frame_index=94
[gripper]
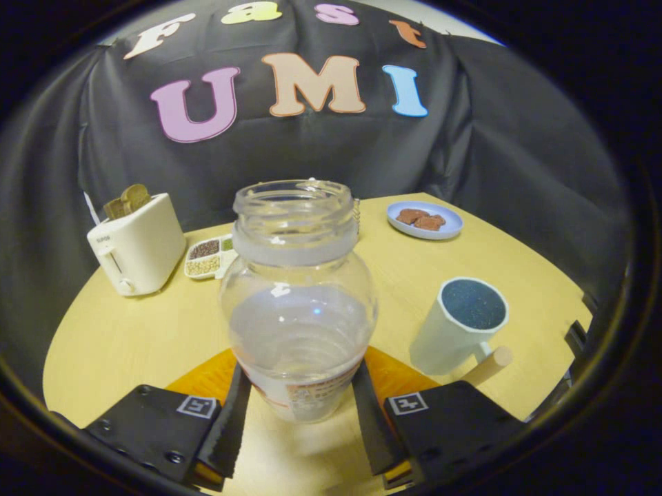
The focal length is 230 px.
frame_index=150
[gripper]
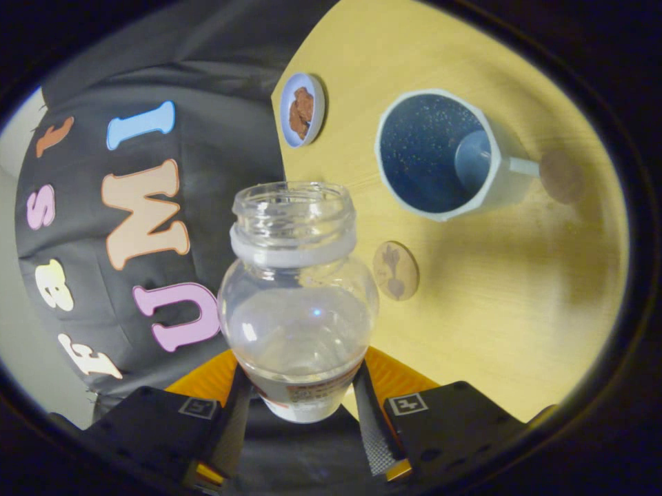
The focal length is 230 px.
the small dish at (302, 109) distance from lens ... 36.1 centimetres
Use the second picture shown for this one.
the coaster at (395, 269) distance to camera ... 28.9 centimetres
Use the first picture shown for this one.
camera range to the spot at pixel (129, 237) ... 25.2 centimetres
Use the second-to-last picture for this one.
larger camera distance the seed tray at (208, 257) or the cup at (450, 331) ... the seed tray
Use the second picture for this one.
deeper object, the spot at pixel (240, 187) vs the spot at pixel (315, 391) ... the spot at pixel (240, 187)
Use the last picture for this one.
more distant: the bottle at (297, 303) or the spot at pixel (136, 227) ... the spot at pixel (136, 227)
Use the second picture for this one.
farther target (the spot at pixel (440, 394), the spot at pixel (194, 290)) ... the spot at pixel (194, 290)
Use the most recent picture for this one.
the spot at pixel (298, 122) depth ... 39.5 centimetres
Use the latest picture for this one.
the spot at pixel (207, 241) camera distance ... 63.6 centimetres
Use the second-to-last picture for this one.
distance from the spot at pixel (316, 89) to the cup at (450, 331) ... 79.7 centimetres
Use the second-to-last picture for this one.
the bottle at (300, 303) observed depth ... 7.4 centimetres
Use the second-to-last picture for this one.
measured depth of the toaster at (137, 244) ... 26.9 centimetres
